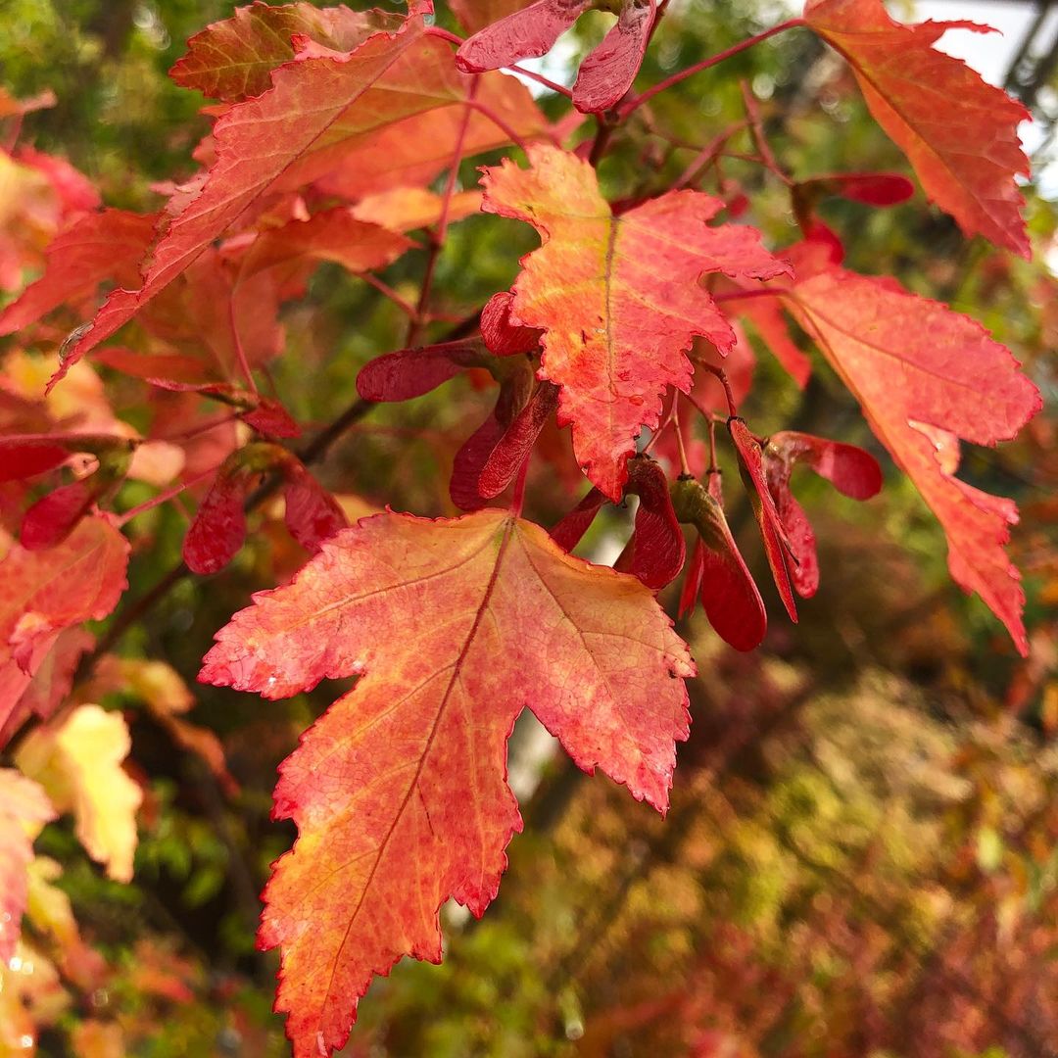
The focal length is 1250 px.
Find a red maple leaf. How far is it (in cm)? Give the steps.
Pixel: (929, 410)
Edges: (846, 271), (1028, 649)
Span in the image = √((1028 - 846)² + (649 - 271)²) = 420 px
Physical span ≈ 5.6 cm
Depth = focal length · physical span / span in the image = 1250 · 5.6 / 420 = 16.7 cm
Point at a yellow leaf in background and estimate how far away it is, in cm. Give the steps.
Pixel: (89, 783)
Edges: (66, 719), (129, 881)
Span in the image = √((129 - 66)² + (881 - 719)²) = 174 px
Physical span ≈ 3.7 cm
Depth = focal length · physical span / span in the image = 1250 · 3.7 / 174 = 26.6 cm
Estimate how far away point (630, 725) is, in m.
0.142
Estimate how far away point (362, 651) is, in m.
0.143
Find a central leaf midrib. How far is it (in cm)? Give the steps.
Pixel: (426, 750)
Edges: (316, 1026), (511, 517)
Span in the image = √((511 - 316)² + (1026 - 517)²) = 545 px
Physical span ≈ 6.4 cm
Depth = focal length · physical span / span in the image = 1250 · 6.4 / 545 = 14.7 cm
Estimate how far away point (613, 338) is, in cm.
13.7
